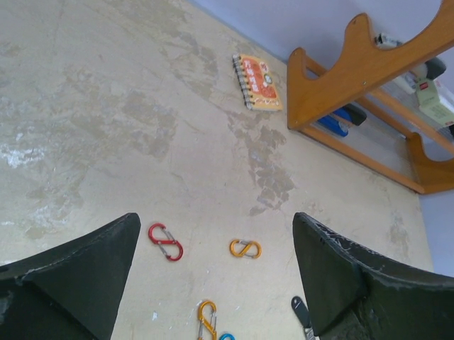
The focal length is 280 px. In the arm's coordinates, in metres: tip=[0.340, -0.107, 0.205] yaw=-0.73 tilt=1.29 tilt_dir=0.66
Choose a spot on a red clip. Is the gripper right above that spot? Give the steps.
Red clip: pixel (171, 241)
Spot straight below the gripper: (123, 253)
Gap right in the image: about 0.051 m
Gap up in the image: about 0.018 m
Image right, in the arm's axes = (cos(yaw), sin(yaw)) = (cos(-0.73), sin(-0.73)) = (0.745, -0.667)
Image up, in the arm's axes = (-sin(yaw), cos(yaw)) = (0.667, 0.745)
Move = gap right * image right + gap up * image up = 0.051 * (0.745, -0.667) + 0.018 * (0.667, 0.745) = (0.050, -0.021) m
New position = tip + move = (0.340, -0.107) + (0.050, -0.021) = (0.390, -0.128) m
Distance to move = sqrt(0.050^2 + (-0.021)^2) = 0.054 m
Lined up (within 0.02 m)? 0.054 >= 0.02, so no
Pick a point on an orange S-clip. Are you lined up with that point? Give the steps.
Orange S-clip: pixel (248, 244)
Spot straight below the gripper: (123, 253)
Gap right in the image: about 0.165 m
Gap up in the image: about 0.024 m
Image right, in the arm's axes = (cos(yaw), sin(yaw)) = (cos(-0.73), sin(-0.73)) = (0.745, -0.667)
Image up, in the arm's axes = (-sin(yaw), cos(yaw)) = (0.667, 0.745)
Move = gap right * image right + gap up * image up = 0.165 * (0.745, -0.667) + 0.024 * (0.667, 0.745) = (0.139, -0.092) m
New position = tip + move = (0.340, -0.107) + (0.139, -0.092) = (0.479, -0.199) m
Distance to move = sqrt(0.139^2 + (-0.092)^2) = 0.167 m
Lined up (within 0.02 m)? 0.167 >= 0.02, so no
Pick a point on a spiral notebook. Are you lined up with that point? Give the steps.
Spiral notebook: pixel (260, 95)
Spot straight below the gripper: (123, 253)
Gap right in the image: about 0.186 m
Gap up in the image: about 0.279 m
Image right, in the arm's axes = (cos(yaw), sin(yaw)) = (cos(-0.73), sin(-0.73)) = (0.745, -0.667)
Image up, in the arm's axes = (-sin(yaw), cos(yaw)) = (0.667, 0.745)
Move = gap right * image right + gap up * image up = 0.186 * (0.745, -0.667) + 0.279 * (0.667, 0.745) = (0.325, 0.084) m
New position = tip + move = (0.340, -0.107) + (0.325, 0.084) = (0.665, -0.023) m
Distance to move = sqrt(0.325^2 + 0.084^2) = 0.336 m
Lined up (within 0.02 m)? 0.336 >= 0.02, so no
